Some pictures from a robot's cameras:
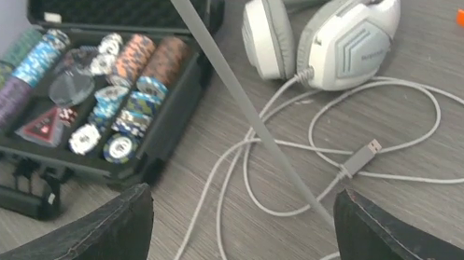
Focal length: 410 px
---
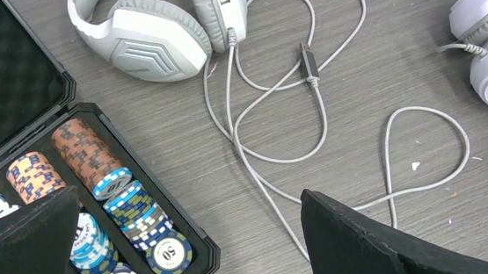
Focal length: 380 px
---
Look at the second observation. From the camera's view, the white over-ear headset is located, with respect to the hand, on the left.
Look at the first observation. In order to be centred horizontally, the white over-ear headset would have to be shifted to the left.
